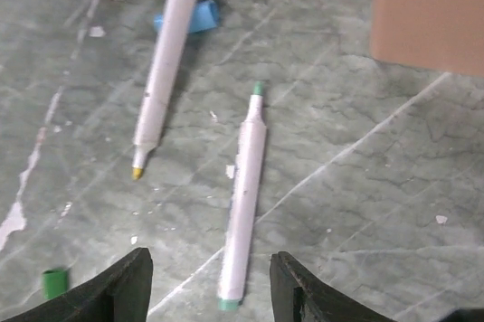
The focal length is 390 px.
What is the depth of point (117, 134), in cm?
21.9
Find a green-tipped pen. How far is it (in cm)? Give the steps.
Position in the image: (241, 209)
Opposite edges: (229, 308), (260, 82)
Size in the image = sqrt((260 - 229)**2 + (308 - 82)**2) = 228 px
True size ~ 11.4 cm
Distance = focal length * true size / size in the image = 390 * 11.4 / 228 = 19.5 cm
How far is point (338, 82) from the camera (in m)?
0.181
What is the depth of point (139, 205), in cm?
21.8
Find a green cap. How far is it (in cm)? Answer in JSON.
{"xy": [52, 282], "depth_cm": 23.1}
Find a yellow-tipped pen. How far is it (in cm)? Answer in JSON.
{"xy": [160, 71], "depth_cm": 19.0}
